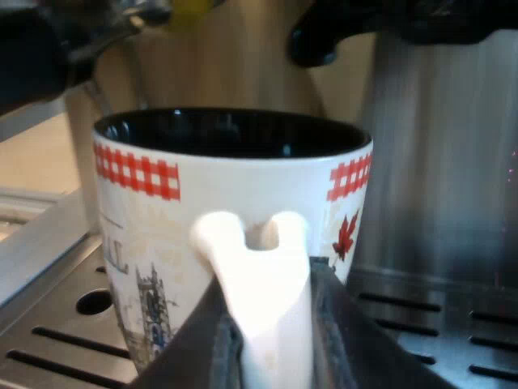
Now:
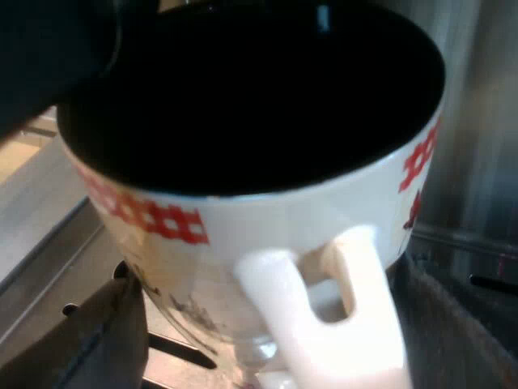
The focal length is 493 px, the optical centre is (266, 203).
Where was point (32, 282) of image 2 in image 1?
[5, 320]
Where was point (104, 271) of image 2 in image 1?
[66, 309]
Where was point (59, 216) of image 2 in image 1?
[32, 274]
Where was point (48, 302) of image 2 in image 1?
[17, 334]
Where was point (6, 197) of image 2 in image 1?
out of view
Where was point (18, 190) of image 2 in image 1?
[0, 257]
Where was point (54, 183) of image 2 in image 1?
[31, 251]
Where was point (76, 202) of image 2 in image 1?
[48, 263]
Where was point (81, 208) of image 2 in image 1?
[52, 267]
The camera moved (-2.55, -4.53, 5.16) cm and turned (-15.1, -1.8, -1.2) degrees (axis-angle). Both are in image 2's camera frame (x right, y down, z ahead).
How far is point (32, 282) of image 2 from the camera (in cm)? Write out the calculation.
In image 1: (5, 320)
Lens distortion: small
Corrected for the turn = (5, 320) rotated by (15.1, 1.8, 1.2) degrees = (30, 182)
Shift in y = 182 - 282 = -100 px
Pixels from centre = 182 - 203 = -21 px
Depth = (focal length × move down - pixels from centre × move ahead) / shift = (493 × (-4.53) - (-21) × 5.16) / (-100) = (-2233.29 - (-108.36)) / (-100) = -2124.93 / (-100) = 21.2 cm
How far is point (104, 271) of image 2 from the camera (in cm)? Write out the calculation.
In image 1: (66, 309)
Lens distortion: small
Corrected for the turn = (66, 309) rotated by (15.1, 1.8, 1.2) degrees = (87, 173)
Shift in y = 173 - 271 = -98 px
Pixels from centre = 173 - 203 = -30 px
Depth = (focal length × move down - pixels from centre × move ahead) / shift = (493 × (-4.53) - (-30) × 5.16) / (-98) = (-2233.29 - (-154.8)) / (-98) = -2078.49 / (-98) = 21.2 cm
